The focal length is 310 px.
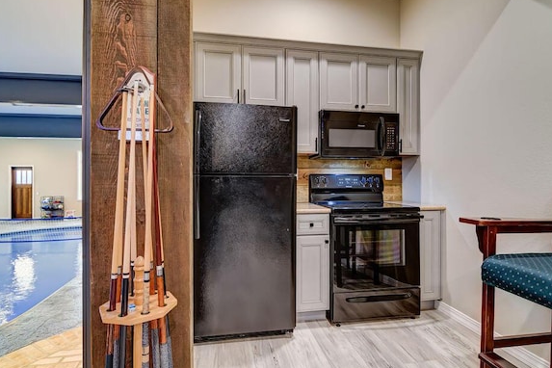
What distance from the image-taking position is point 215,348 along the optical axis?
2183 mm

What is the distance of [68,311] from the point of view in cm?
292

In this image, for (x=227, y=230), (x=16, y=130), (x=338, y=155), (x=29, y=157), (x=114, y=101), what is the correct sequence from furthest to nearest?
(x=29, y=157) > (x=16, y=130) > (x=338, y=155) > (x=227, y=230) > (x=114, y=101)

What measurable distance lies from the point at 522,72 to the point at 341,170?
157cm

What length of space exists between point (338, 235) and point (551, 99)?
5.13ft

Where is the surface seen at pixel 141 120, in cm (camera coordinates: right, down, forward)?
(-47, -22, 110)

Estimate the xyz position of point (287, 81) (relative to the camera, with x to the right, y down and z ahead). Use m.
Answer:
(0.10, -0.90, 2.71)

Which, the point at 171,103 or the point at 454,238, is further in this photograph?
the point at 454,238

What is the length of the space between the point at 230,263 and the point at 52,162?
29.3 feet

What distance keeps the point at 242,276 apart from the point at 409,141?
1979 millimetres

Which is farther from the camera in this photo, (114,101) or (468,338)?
(468,338)

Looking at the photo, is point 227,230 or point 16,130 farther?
point 16,130

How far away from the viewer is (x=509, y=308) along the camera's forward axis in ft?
6.71

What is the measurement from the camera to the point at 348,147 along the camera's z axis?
2817 mm

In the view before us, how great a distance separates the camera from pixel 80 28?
313 centimetres

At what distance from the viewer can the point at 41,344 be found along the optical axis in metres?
2.29

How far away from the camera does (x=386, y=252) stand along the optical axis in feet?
8.38

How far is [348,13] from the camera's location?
319 centimetres

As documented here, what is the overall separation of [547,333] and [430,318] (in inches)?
39.4

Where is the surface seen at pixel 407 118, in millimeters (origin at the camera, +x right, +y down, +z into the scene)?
(1258, -621, 2942)

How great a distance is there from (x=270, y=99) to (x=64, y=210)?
29.2 feet

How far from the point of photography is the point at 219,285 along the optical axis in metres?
2.21

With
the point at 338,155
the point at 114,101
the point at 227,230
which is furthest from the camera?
the point at 338,155
